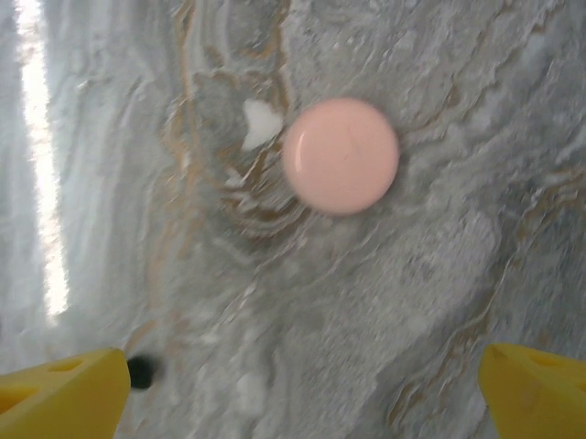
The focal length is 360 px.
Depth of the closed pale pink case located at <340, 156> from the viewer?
14.6 centimetres
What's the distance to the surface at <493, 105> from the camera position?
16.9 centimetres
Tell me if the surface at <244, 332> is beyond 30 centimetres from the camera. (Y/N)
N
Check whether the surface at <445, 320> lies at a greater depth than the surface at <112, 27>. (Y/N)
Y
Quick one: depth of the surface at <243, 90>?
15.5 centimetres
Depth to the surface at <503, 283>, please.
18.6 centimetres
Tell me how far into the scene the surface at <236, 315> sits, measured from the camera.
17.3 centimetres
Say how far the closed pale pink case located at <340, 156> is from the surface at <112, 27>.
10.7 centimetres
